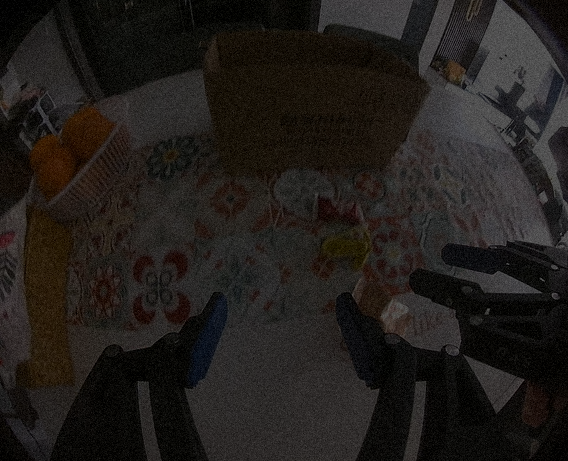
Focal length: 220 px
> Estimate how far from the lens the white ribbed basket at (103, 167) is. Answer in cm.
23 cm.
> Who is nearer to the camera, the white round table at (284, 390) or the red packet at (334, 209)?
The white round table.
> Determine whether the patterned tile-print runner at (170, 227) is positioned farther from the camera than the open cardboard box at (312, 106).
Yes.
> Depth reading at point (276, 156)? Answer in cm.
25 cm.
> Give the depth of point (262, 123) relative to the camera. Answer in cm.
20 cm.
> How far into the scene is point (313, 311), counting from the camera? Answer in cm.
22 cm.
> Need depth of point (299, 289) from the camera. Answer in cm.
23 cm.
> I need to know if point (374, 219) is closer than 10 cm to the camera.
No.
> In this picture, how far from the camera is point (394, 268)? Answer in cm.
24 cm.
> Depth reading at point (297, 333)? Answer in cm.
21 cm.
